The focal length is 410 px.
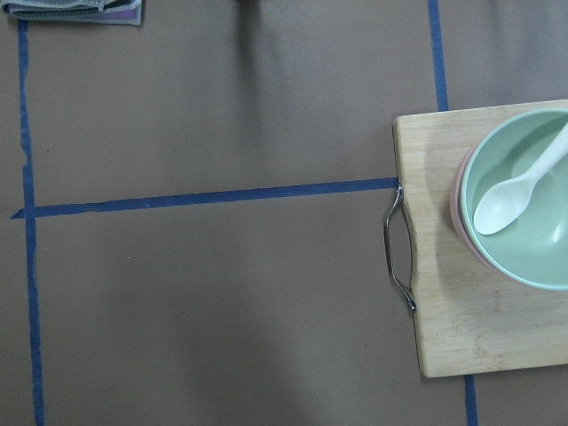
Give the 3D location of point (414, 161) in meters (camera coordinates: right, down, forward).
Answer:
(0.119, -0.046, 0.378)

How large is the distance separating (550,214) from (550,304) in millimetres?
86

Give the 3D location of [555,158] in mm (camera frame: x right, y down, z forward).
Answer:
(206, -41, 312)

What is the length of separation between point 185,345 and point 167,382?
1.48 inches

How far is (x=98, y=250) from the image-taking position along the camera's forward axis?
389mm

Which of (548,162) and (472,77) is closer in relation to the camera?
(548,162)

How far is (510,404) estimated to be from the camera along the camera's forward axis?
0.379m

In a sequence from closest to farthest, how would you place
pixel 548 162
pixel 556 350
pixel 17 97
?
pixel 548 162
pixel 556 350
pixel 17 97

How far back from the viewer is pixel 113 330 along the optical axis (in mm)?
385

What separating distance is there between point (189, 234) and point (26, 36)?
0.252 metres

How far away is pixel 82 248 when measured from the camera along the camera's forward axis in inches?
15.32

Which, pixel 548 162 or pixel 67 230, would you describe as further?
pixel 67 230

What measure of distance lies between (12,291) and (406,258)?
0.374 meters

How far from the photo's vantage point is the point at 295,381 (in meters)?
0.382

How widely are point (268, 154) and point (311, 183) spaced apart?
1.93 inches

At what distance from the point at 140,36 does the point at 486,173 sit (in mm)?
345

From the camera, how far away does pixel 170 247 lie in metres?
0.389

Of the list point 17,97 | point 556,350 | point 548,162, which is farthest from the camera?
point 17,97

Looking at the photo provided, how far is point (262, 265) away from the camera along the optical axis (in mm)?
387

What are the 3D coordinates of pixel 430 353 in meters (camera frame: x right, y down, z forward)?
(0.131, 0.128, 0.369)

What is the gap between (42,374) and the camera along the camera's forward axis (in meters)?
0.384

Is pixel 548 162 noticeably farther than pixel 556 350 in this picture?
No

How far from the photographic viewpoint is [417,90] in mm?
395
